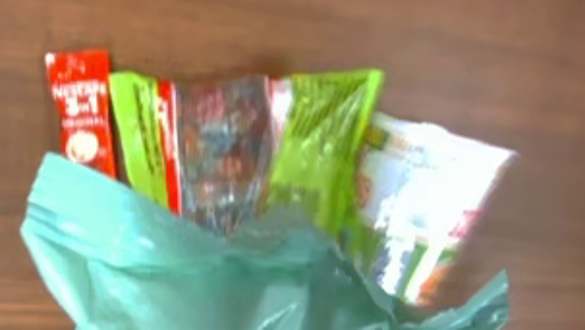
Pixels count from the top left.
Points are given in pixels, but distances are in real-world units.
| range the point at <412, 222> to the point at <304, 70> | 135 millimeters |
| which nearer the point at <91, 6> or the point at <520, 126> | The point at <91, 6> |
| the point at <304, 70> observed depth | 415 millimeters |
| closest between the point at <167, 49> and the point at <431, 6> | The point at <167, 49> |
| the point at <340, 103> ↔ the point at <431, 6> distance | 96 millimeters |
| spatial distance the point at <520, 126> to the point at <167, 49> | 277 millimeters |
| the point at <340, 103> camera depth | 419 millimeters |
